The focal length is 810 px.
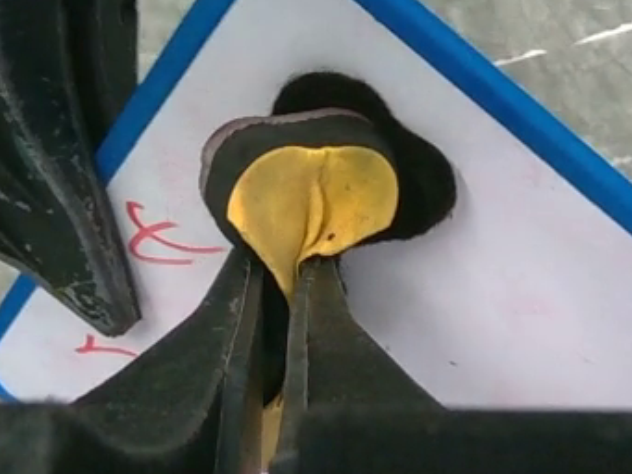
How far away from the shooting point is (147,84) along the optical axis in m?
0.16

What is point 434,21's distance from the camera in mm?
131

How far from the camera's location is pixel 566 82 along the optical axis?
33.5 centimetres

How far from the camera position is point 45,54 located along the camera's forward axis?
0.501 ft

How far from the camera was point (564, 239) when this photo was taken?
0.15m

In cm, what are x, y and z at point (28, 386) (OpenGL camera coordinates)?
(-8.7, -4.5, -24.8)

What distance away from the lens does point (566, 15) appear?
0.34m

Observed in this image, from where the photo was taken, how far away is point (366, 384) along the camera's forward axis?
8.6 cm

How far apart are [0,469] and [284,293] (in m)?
0.09

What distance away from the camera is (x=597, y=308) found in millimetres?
158

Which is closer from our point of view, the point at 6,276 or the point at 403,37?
the point at 403,37

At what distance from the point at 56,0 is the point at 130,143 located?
3.4 cm

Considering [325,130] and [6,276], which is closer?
[325,130]

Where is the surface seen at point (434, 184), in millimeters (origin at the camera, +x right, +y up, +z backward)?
(22, 10, -147)

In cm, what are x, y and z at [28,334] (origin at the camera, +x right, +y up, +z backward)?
(-8.3, -2.8, -23.6)

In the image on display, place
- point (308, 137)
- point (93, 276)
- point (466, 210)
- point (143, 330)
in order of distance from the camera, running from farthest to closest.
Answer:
point (143, 330) → point (93, 276) → point (466, 210) → point (308, 137)

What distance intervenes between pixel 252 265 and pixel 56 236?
74 millimetres

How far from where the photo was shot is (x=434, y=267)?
0.540 ft

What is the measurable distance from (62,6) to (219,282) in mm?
69

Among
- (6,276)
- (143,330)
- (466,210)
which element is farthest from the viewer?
(6,276)

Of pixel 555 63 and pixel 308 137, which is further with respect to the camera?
pixel 555 63

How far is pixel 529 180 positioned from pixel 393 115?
0.03 metres

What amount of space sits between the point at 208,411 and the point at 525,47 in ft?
0.97
